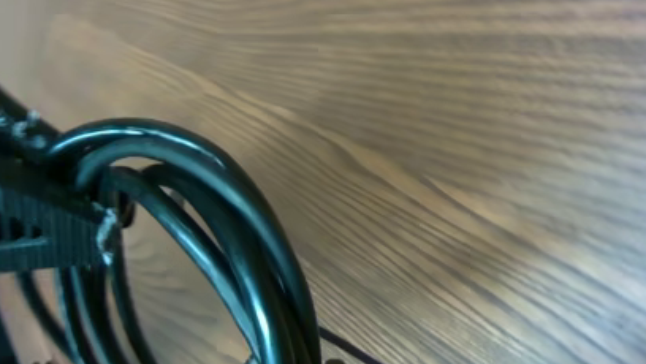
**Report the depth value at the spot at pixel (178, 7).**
0.524 m

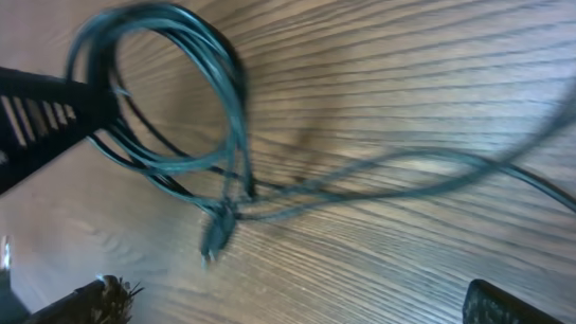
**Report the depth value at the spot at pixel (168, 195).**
0.374 m

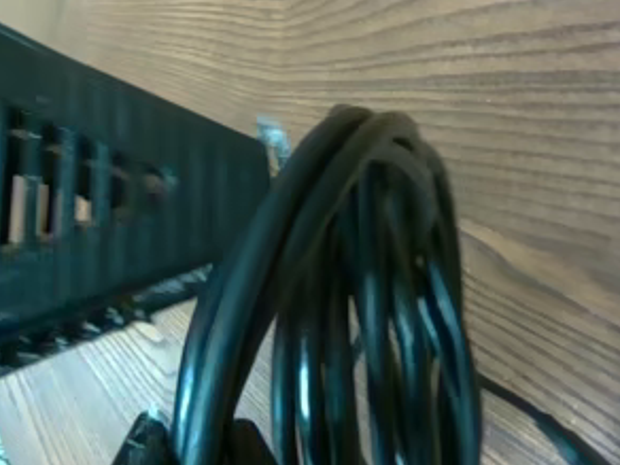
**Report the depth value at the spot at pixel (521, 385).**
0.295 m

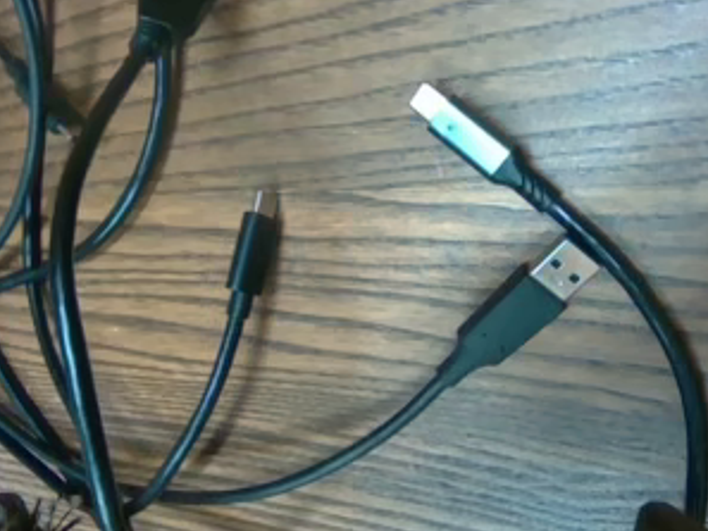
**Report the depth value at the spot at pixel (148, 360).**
0.250 m

